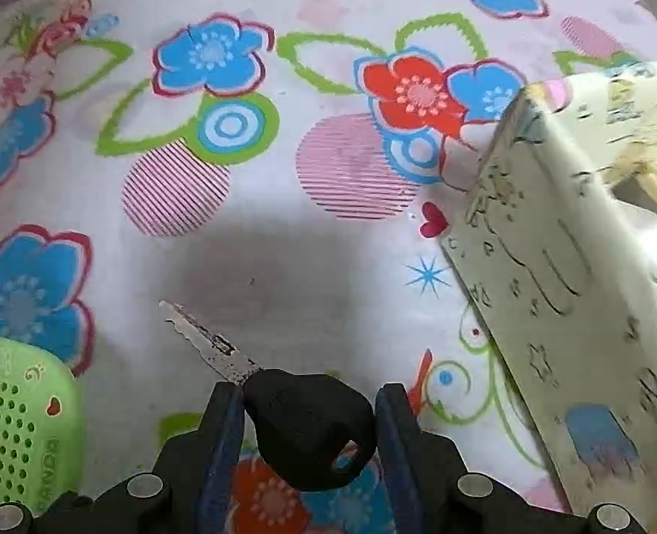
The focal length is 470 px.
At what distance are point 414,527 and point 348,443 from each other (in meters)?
0.05

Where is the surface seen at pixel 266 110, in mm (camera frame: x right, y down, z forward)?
(-32, -83, 237)

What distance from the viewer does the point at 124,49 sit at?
10.47 inches

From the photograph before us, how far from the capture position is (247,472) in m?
0.16

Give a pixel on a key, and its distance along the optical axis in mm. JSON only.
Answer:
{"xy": [306, 429], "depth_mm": 113}

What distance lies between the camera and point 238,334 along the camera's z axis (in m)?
0.18

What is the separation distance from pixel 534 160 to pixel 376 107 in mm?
135

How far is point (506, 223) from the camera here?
0.14m

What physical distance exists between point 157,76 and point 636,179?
0.860ft

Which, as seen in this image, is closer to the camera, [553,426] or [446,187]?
[553,426]

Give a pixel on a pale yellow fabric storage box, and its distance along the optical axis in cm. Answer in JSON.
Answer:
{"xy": [654, 307], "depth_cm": 8.7}

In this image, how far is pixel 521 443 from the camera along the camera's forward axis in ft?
0.55

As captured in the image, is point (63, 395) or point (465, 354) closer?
point (63, 395)

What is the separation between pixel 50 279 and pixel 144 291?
0.173 ft

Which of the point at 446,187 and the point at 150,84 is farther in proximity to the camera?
the point at 150,84

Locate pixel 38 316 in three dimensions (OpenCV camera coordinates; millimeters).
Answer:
(-134, 23, 186)

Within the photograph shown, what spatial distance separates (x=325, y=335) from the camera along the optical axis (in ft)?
0.61

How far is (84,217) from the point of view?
0.21 metres

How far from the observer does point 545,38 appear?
0.28 m
